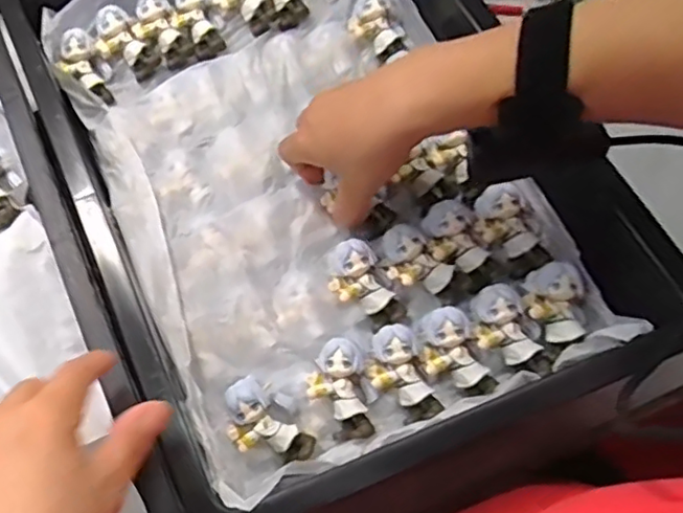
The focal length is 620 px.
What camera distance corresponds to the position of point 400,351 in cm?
40.1

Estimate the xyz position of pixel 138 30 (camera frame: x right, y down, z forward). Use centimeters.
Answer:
(-16.6, -17.9, 49.4)

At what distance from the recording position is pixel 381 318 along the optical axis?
1.430 ft

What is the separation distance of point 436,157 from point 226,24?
21.1 cm

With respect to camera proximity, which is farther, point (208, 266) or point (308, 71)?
point (308, 71)

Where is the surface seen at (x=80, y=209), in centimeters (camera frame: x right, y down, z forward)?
(-16.8, -3.0, 37.3)

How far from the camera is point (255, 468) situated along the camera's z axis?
380 millimetres

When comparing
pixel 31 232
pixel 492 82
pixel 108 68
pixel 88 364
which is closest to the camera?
pixel 88 364

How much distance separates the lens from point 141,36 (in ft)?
1.619

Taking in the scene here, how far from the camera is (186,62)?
510mm

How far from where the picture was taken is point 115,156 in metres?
0.462

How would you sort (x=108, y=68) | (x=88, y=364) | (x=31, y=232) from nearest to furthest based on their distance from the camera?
(x=88, y=364) → (x=31, y=232) → (x=108, y=68)

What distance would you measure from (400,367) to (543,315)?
0.312 feet

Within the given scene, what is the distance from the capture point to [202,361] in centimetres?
40.1

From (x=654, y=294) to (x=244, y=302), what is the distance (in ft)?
0.796

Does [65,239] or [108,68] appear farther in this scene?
[108,68]

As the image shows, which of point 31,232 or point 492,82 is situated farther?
point 31,232

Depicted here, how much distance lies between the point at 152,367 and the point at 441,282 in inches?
7.95

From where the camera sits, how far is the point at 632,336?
39.7 centimetres

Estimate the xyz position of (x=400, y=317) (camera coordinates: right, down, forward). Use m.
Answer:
(0.034, 0.042, 0.421)

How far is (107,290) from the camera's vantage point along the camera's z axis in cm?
35.3

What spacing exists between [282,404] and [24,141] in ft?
0.802

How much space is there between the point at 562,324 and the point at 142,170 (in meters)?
0.305
